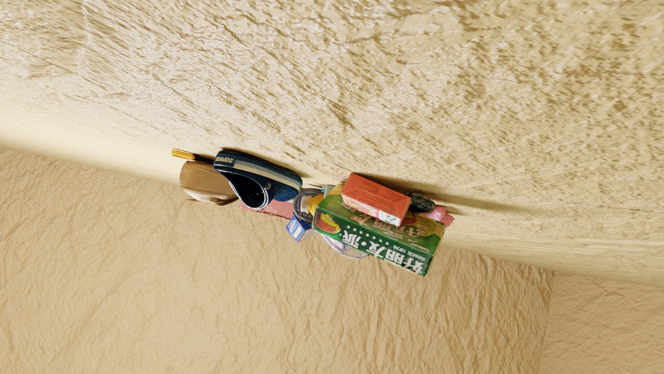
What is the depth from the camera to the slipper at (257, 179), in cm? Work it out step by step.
Edges: (213, 161), (297, 195)
Physical size across the view ~ 18.0 cm
Size in pixels = sqrt((297 - 213)**2 + (195 - 161)**2) = 91 px
Focal length ~ 480 px
Distance from the camera = focal length * physical size / size in pixels = 480 * 18.0 / 91 = 94.9 cm
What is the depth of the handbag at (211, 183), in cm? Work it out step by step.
Edges: (180, 186), (237, 197)
Physical size across the view ~ 13.8 cm
Size in pixels = sqrt((237 - 180)**2 + (197 - 186)**2) = 58 px
Distance from the camera = focal length * physical size / size in pixels = 480 * 13.8 / 58 = 114.2 cm
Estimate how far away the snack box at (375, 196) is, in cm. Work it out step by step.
Edges: (343, 186), (406, 213)
Physical size across the view ~ 12.4 cm
Size in pixels = sqrt((406 - 343)**2 + (213 - 186)**2) = 69 px
Distance from the camera = focal length * physical size / size in pixels = 480 * 12.4 / 69 = 86.3 cm
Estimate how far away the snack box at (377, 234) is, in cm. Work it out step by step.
Edges: (319, 203), (435, 251)
Physical size across the view ~ 24.6 cm
Size in pixels = sqrt((435 - 319)**2 + (251 - 203)**2) = 126 px
Distance from the camera = focal length * physical size / size in pixels = 480 * 24.6 / 126 = 93.7 cm
